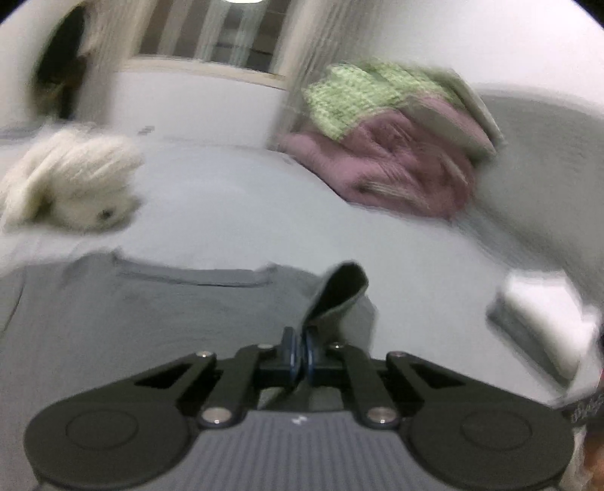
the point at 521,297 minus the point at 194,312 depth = 0.11 m
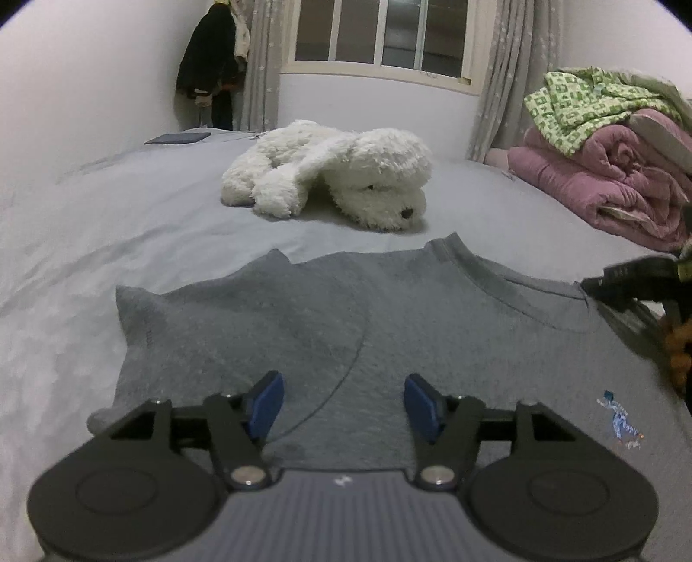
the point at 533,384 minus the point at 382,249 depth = -0.14 m
